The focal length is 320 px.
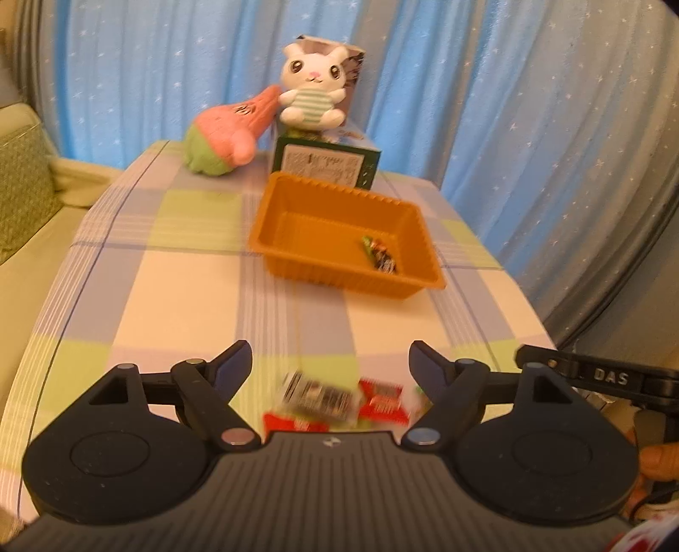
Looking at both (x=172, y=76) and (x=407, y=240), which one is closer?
(x=407, y=240)

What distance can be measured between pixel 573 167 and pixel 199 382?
120.0 centimetres

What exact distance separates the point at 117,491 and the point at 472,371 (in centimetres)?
9.9

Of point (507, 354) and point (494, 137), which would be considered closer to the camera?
point (507, 354)

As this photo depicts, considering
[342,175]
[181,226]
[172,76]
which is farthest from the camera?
[172,76]

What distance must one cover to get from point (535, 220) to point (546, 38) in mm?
658

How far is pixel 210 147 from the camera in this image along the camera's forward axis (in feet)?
1.825

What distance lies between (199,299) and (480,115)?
88.7 cm

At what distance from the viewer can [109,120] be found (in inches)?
34.77

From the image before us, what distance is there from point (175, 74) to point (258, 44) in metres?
0.279

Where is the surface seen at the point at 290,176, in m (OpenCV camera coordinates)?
(-0.070, -0.157, 0.528)

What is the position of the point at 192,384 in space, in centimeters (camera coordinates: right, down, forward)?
(-3.9, 3.3, 8.0)

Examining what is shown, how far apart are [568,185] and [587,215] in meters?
0.153

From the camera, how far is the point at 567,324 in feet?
3.823

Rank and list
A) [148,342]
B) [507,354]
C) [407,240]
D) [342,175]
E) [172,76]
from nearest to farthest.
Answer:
[148,342] < [507,354] < [407,240] < [342,175] < [172,76]

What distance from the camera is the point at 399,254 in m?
0.549

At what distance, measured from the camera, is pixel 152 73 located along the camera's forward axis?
76.3 centimetres

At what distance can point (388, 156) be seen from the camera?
3.085ft

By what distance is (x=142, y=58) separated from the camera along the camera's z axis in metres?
0.730

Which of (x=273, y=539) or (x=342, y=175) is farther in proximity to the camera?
(x=342, y=175)

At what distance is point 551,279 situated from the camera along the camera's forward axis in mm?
1070

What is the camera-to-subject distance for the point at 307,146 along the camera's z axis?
0.548m

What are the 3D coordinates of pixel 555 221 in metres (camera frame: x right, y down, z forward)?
(0.841, -0.178, 0.965)
